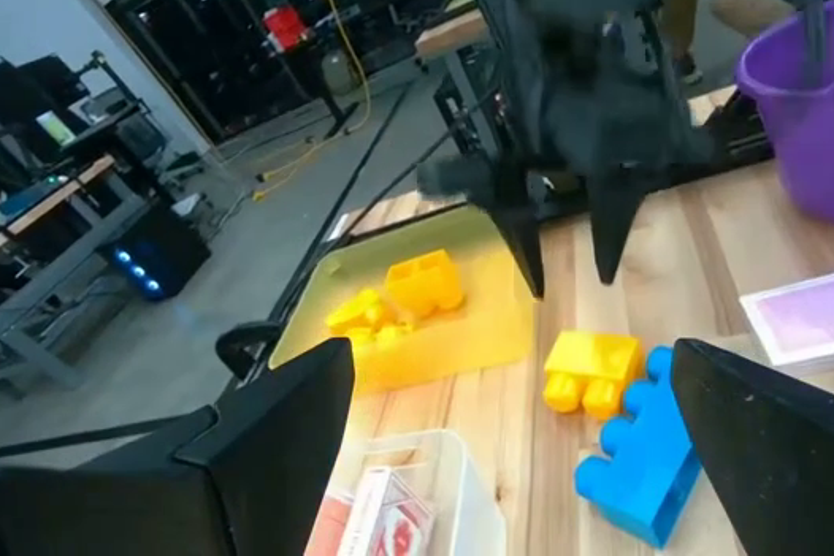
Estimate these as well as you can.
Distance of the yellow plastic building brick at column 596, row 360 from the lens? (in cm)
37.4 cm

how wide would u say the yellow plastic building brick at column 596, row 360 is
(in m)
0.065 m

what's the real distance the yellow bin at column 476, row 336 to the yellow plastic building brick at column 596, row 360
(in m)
0.105 m

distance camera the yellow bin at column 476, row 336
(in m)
0.431 m

